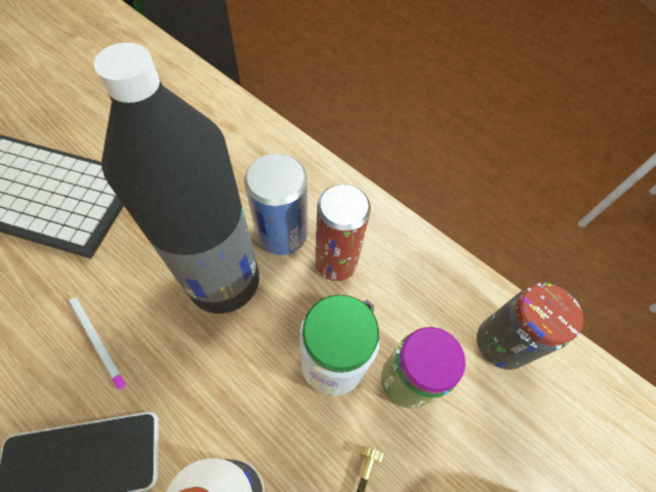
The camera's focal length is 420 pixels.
**Question:** Depth to the can at (340, 231), please. Give it in centimeters. Answer in JSON.
**Answer:** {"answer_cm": 40.0}

**Question:** Could you work out the distance between the bottle at (176, 181) and the can at (340, 231) in centimeters? Answer in JSON.
**Answer:** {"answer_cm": 16.8}

**Question:** How far does the camera sit from point (326, 7) in centimeters? Answer in JSON.
**Answer:** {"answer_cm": 219.1}

**Question:** Estimate depth: the phone at (83, 457). Give it in centimeters. Answer in JSON.
**Answer:** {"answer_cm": 41.0}

**Question:** Find the difference in distance from the camera, point (32, 200) versus point (191, 241). Give it in centimeters. Answer in JSON.
**Answer:** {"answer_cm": 19.9}

**Question:** Estimate depth: the bottle at (176, 181). Give it in centimeters. Answer in JSON.
**Answer:** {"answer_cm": 27.8}

**Question:** camera to point (538, 71) longer than camera to point (300, 317)? Answer in JSON.
**Answer:** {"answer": true}

